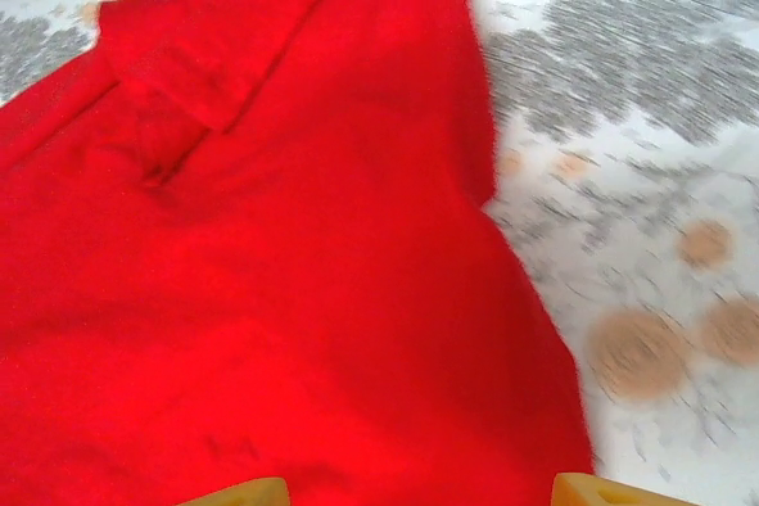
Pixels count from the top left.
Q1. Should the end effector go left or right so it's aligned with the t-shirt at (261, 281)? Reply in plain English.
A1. Easy: left.

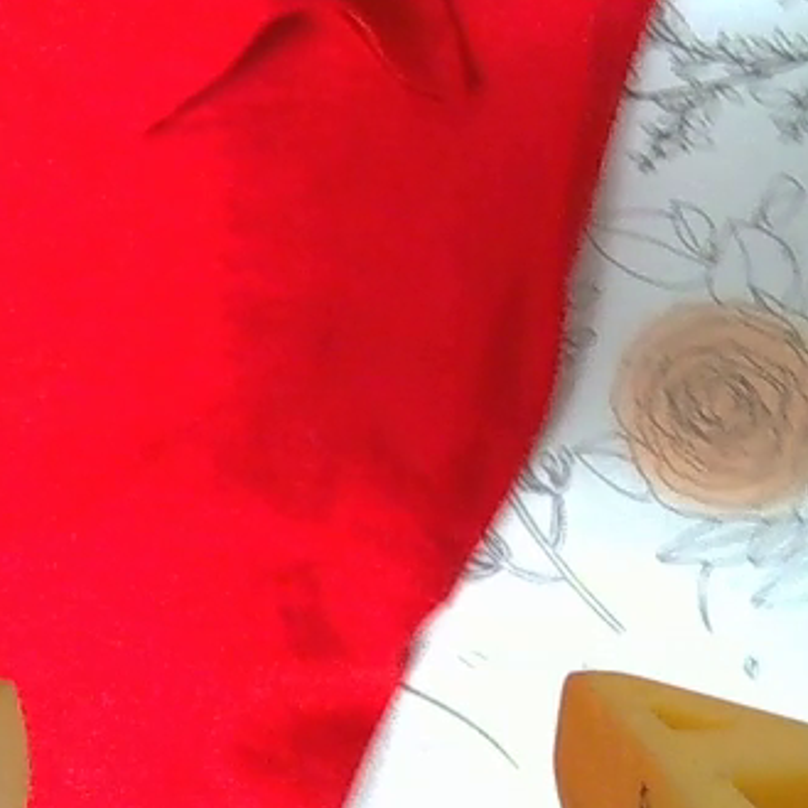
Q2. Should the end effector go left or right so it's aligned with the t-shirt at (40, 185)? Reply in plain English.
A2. Easy: left.

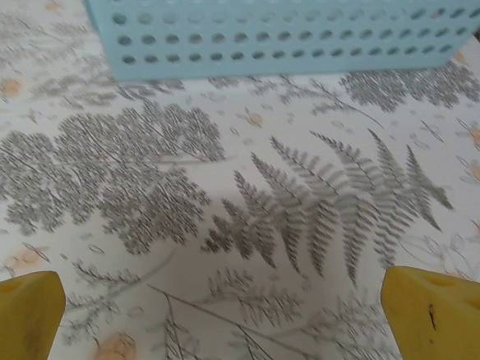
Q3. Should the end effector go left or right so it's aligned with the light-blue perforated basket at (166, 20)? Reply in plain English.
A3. Easy: left.

